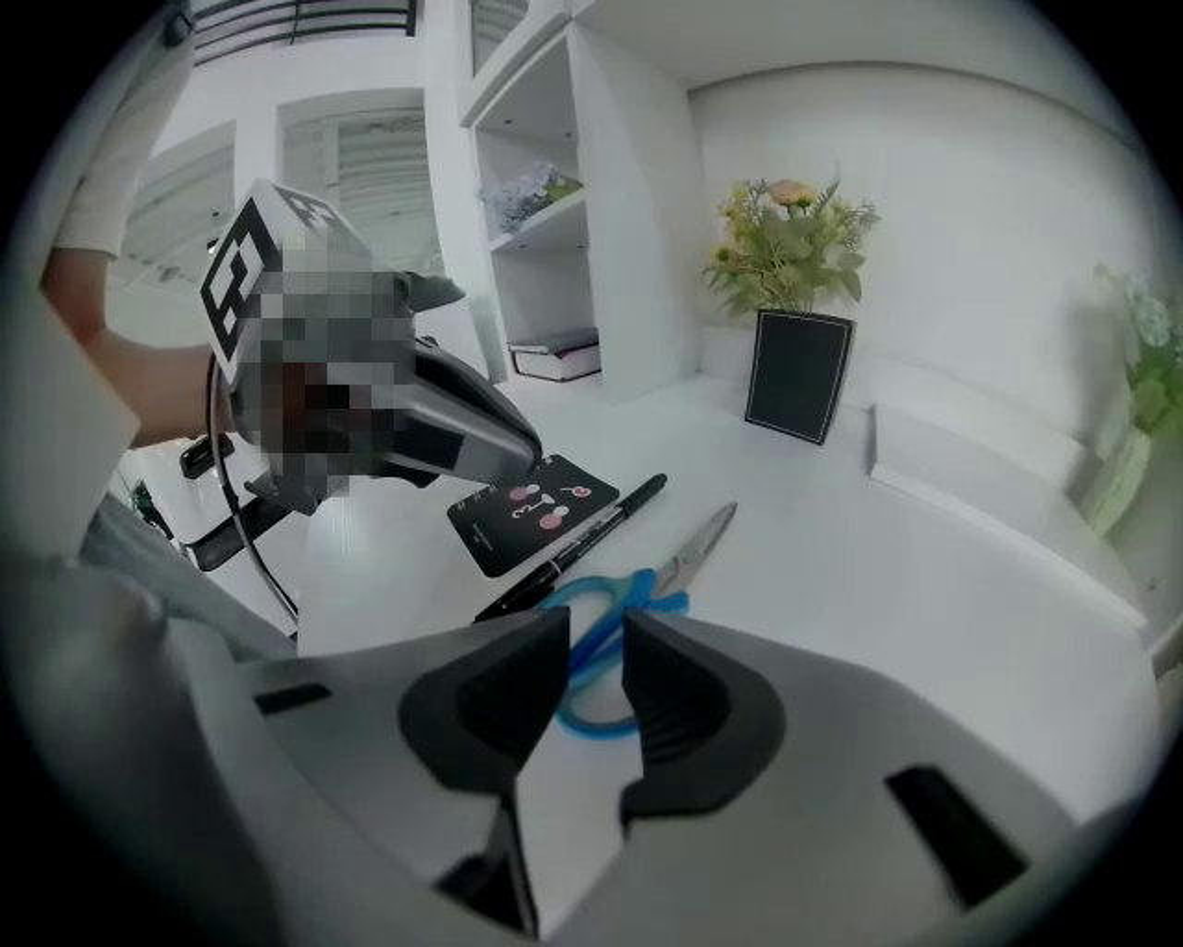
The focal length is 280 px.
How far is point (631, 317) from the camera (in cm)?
32.1
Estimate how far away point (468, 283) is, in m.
1.04
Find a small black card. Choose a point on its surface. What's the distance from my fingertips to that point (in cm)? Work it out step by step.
Where the fingertips would meet: at (579, 604), depth ≈ 10.7 cm
Small black card: at (531, 513), depth ≈ 17.9 cm
Ahead = object depth − fingertip depth = 17.9 − 10.7 = 7.2 cm
Right of the fingertips ≈ -3.5 cm
Down from the fingertips ≈ -2.7 cm
Distance = √(ahead² + right² + down²) = √(7.2² + (-3.5)² + (-2.7)²) = 8.4 cm
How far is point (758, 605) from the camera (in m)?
0.12
